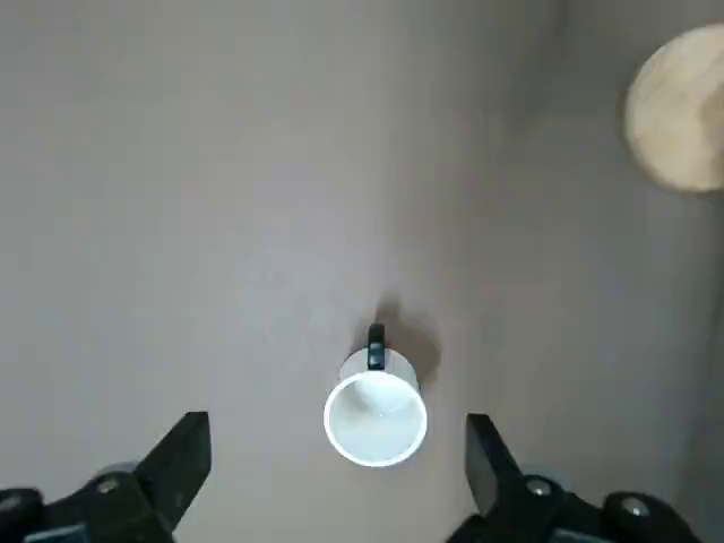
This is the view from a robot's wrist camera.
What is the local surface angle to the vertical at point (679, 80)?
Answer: Approx. 84 deg.
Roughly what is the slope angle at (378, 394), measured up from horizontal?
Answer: Approx. 9 deg.
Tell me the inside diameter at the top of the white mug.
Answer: Approx. 8.8 cm.
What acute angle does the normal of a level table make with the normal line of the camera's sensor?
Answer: Approx. 10 deg.
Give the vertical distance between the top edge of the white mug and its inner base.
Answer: Approx. 8.3 cm.
